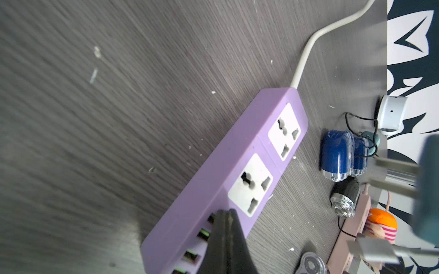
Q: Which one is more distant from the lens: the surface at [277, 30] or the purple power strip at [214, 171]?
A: the surface at [277, 30]
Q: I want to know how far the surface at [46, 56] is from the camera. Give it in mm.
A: 64 millimeters
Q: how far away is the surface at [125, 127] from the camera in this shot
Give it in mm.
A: 84 millimeters
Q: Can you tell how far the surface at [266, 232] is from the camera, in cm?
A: 17.8 centimeters
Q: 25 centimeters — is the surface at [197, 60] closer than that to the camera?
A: yes
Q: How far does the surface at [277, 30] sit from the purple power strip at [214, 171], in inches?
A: 5.3 inches
